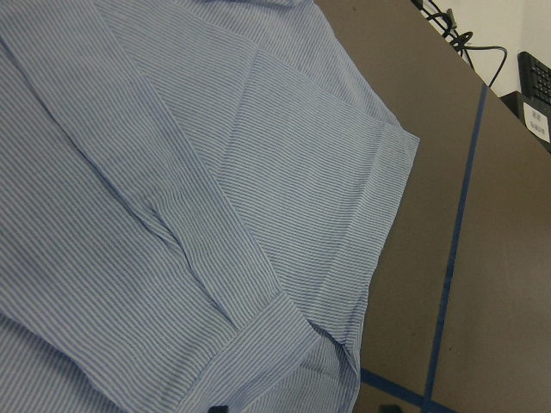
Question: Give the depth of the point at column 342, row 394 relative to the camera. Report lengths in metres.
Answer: 0.302 metres

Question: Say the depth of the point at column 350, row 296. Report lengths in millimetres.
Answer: 321 millimetres

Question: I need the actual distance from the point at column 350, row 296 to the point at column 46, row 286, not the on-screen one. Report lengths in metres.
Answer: 0.214 metres

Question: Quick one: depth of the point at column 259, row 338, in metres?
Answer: 0.266 metres

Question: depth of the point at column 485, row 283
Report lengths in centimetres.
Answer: 43.9 centimetres

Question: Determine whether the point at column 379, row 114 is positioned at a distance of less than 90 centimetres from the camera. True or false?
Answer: true

